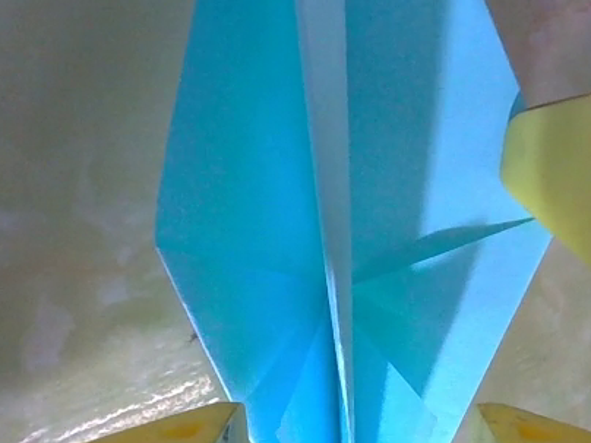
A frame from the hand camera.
Prompt: Need depth of the spot at (566, 326) from the camera. In inches, please.
Response: 6.9 in.

Prompt: How far does the spot at (57, 304) lie from the point of view of this shot? In inches, please.
Response: 4.6 in.

Prompt: Estimate how far from the lens the spot at (47, 206) is. In inches, please.
Response: 4.5 in.

Prompt: How far from the camera would you say the spot at (272, 127) is? In inches, please.
Response: 5.0 in.

Prompt: Distance of the spot at (296, 59) from the lens? In inches, please.
Response: 5.0 in.

